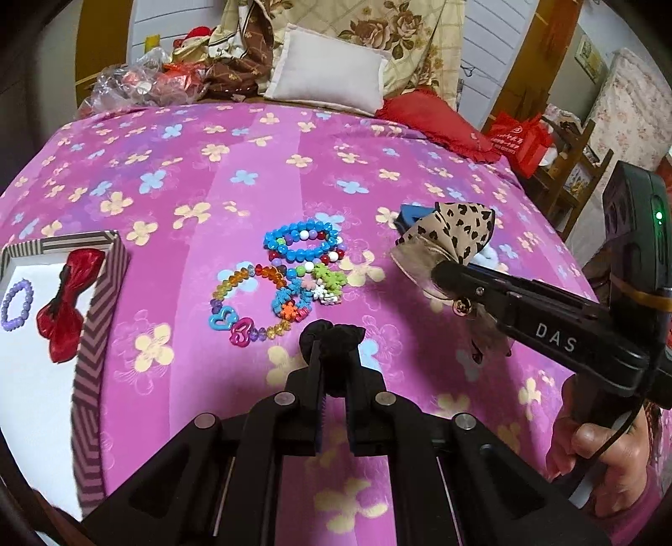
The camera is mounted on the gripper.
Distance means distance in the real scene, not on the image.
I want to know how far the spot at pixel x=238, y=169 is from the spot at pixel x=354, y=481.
14.3 inches.
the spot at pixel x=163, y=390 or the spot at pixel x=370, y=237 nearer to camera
The spot at pixel x=163, y=390.
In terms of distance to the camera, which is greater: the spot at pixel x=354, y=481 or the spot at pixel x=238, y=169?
The spot at pixel x=238, y=169.
